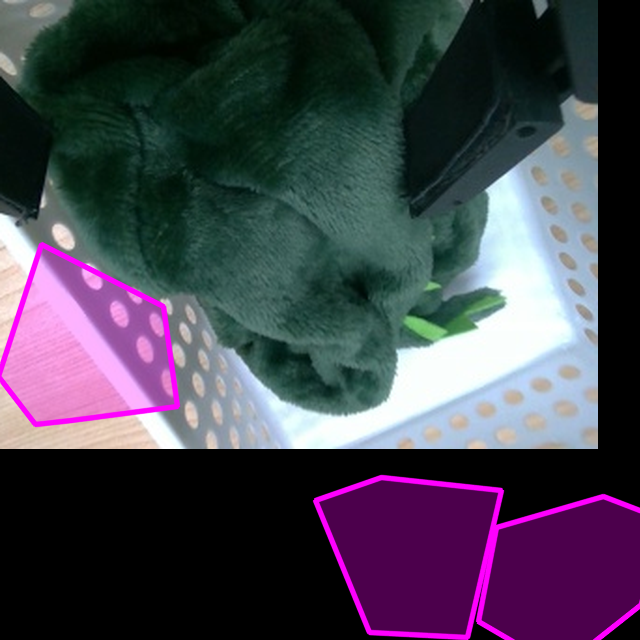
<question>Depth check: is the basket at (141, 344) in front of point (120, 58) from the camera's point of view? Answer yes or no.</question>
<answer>no</answer>
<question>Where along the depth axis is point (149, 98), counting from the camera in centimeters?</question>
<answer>9.7cm</answer>
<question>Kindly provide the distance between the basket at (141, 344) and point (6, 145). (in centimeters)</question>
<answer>7.3cm</answer>
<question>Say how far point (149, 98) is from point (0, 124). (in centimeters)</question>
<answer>3.3cm</answer>
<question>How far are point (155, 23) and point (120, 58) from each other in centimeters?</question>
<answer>1.3cm</answer>
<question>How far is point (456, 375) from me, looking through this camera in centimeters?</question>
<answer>20.8cm</answer>
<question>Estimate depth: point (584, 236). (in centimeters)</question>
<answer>16.7cm</answer>
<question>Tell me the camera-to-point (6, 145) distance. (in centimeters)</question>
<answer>7.3cm</answer>
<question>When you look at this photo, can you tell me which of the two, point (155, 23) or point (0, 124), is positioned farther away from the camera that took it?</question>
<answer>point (155, 23)</answer>
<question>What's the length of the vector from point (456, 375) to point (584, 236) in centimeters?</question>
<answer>8.8cm</answer>
